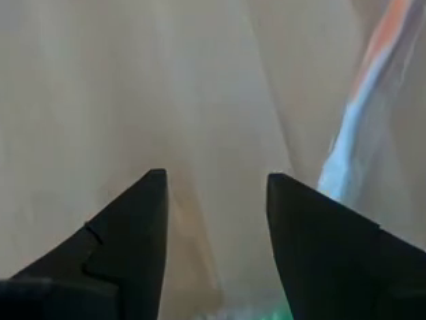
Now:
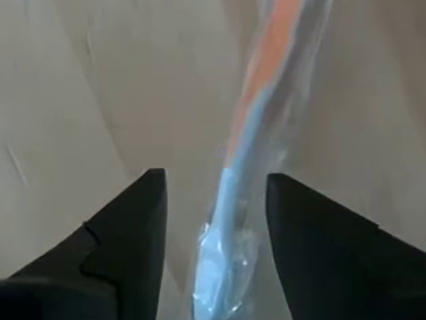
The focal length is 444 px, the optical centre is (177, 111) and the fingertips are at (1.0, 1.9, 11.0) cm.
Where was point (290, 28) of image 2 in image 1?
[399, 22]
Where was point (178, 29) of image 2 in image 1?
[321, 20]
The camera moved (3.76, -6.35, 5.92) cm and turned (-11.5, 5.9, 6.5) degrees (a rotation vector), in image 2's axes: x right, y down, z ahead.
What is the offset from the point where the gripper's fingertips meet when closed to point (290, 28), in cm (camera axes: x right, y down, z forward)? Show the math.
Same point in image 1: (399, 22)
Lens distortion: small
Without the rotation = (399, 22) rotated by (11.5, -5.9, -6.5) degrees = (341, -93)
Disparity in y = -93 - 28 = -121 px
Pixels from centre = -93 - 111 = -204 px
Depth = (focal length · move down - pixels from centre · move ahead) / disparity = (444 · (-6.35) - (-204) · 5.92) / (-121) = (-2819.4 - (-1207.68)) / (-121) = -1611.72 / (-121) = 13.3 cm
Right of the camera = (x - centre x) · depth / focal length = (290 - 177) · 13.3 / 444 = 3.4 cm
Down from the camera = (y - centre y) · depth / focal length = (28 - 111) · 13.3 / 444 = -2.5 cm
From the fingertips = (right, down, depth) - fingertips = (3.4, -2.5, 13.3) - (1.0, 1.9, 11.0) = (2.4, -4.4, 2.3) cm
Between the fingers? no
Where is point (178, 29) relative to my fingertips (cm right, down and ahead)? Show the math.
Same point in image 1: (321, 20)
Lens distortion: small
Without the rotation = (321, 20) rotated by (11.5, -5.9, -6.5) degrees = (263, -88)
Disparity in y = -88 - 29 = -117 px
Pixels from centre = -88 - 111 = -199 px
Depth = (focal length · move down - pixels from centre · move ahead) / disparity = (444 · (-6.35) - (-199) · 5.92) / (-117) = (-2819.4 - (-1178.08)) / (-117) = -1641.32 / (-117) = 14.0 cm
Right of the camera = (x - centre x) · depth / focal length = (178 - 177) · 14.0 / 444 = 0.0 cm
Down from the camera = (y - centre y) · depth / focal length = (29 - 111) · 14.0 / 444 = -2.6 cm
From the fingertips = (right, down, depth) - fingertips = (0.0, -2.6, 14.0) - (1.0, 1.9, 11.0) = (-1.0, -4.5, 3.0) cm
Between the fingers? no
